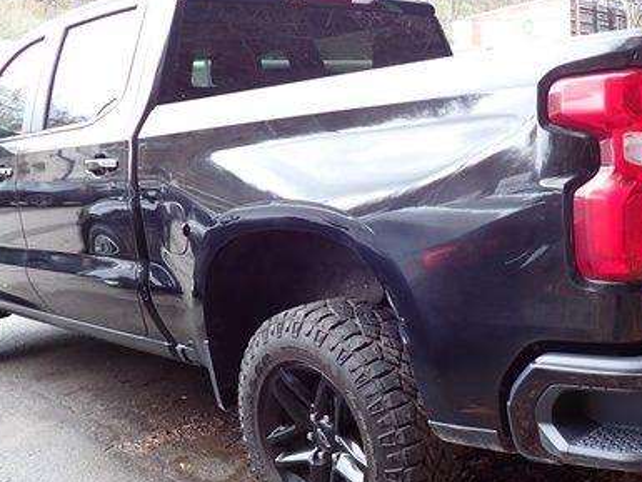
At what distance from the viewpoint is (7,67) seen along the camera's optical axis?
13.2 ft

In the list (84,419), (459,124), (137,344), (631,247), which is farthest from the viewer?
(84,419)

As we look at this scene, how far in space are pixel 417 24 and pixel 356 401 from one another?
245cm

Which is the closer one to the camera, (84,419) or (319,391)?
(319,391)

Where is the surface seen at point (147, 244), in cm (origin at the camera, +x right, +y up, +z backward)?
(-65, -1, -282)

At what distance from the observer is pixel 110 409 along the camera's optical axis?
152 inches

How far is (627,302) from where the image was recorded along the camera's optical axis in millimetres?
1462

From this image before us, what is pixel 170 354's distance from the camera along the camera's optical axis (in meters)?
2.98

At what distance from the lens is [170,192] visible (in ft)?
8.63

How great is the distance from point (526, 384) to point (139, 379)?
306 centimetres

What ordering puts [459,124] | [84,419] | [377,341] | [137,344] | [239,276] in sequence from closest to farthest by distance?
1. [459,124]
2. [377,341]
3. [239,276]
4. [137,344]
5. [84,419]

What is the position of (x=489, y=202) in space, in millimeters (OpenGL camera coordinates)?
(388, 89, -1633)

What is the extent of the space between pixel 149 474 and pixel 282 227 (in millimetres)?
1498

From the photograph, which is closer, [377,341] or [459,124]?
[459,124]

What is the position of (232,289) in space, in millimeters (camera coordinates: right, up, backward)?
(-311, -173, -2623)

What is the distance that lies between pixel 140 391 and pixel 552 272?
3.02m

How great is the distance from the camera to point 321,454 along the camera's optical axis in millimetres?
2314

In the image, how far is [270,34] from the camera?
10.6 feet

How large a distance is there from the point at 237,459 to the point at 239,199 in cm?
137

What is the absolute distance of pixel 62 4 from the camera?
33634 millimetres

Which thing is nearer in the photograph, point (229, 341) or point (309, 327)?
point (309, 327)

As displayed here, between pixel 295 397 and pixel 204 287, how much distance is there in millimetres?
501

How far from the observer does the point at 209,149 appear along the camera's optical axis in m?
2.45
